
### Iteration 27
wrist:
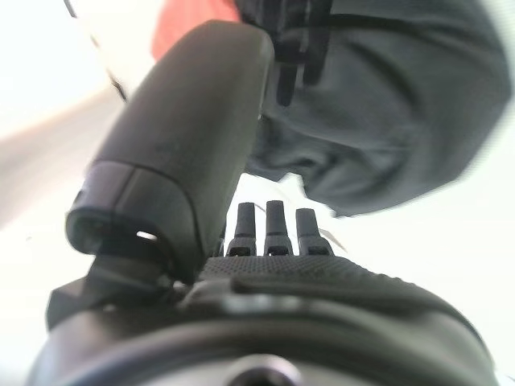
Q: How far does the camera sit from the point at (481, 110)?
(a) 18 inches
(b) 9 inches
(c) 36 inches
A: b
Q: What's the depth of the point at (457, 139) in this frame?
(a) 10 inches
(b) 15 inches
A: a
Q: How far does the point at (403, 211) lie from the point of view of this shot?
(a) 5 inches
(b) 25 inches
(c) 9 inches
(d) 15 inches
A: d

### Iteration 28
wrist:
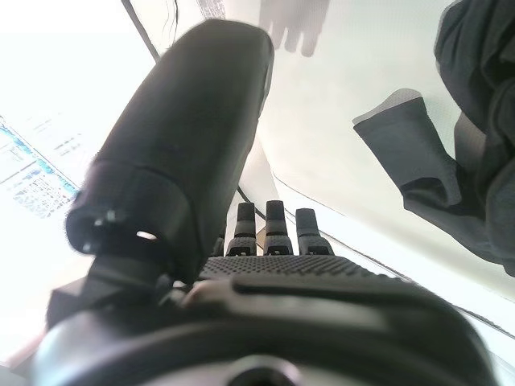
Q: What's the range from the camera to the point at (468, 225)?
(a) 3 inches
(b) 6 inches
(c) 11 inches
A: c
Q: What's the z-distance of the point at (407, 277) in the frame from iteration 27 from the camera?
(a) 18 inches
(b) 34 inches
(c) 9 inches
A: a
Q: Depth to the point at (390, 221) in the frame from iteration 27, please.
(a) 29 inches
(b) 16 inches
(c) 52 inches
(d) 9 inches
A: b
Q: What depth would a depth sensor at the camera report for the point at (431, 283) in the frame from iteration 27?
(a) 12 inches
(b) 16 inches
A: b
